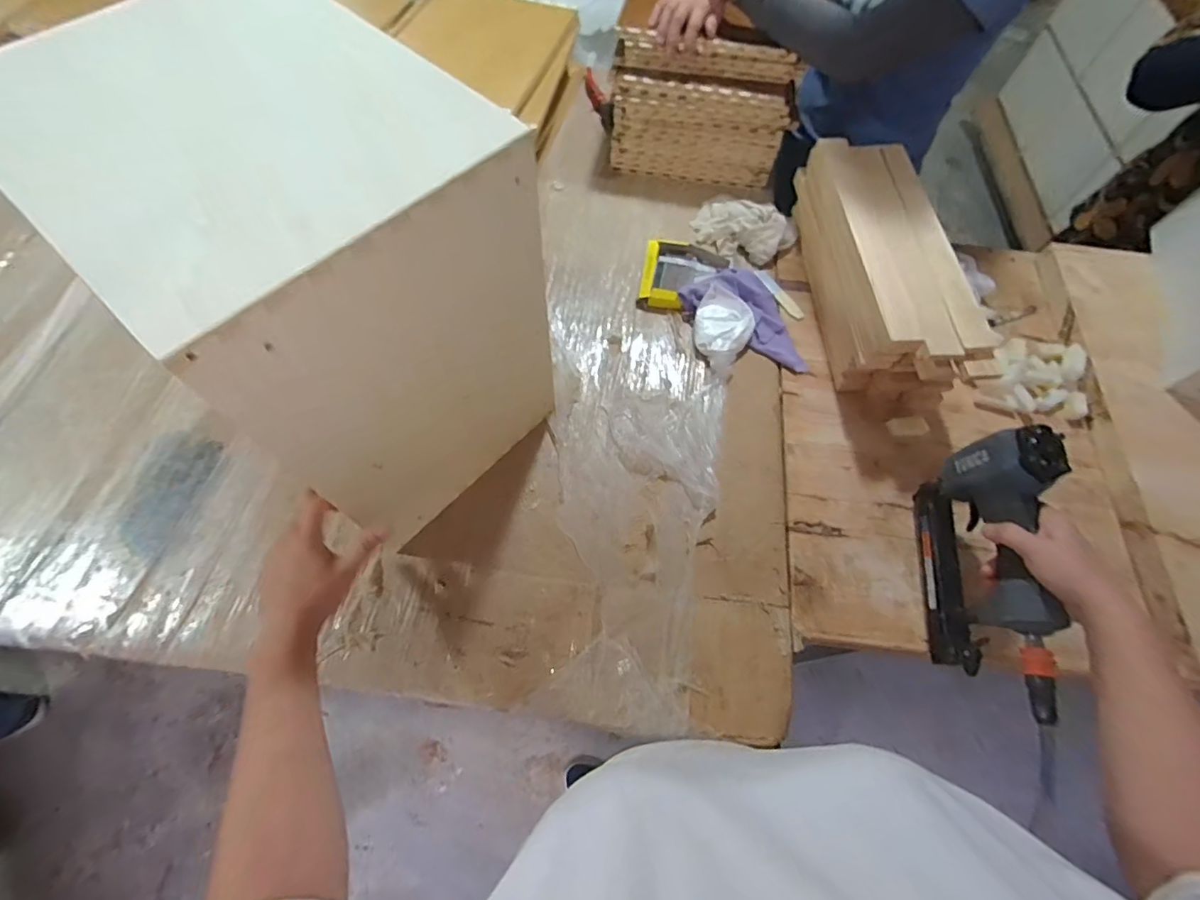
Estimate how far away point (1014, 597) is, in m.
0.505
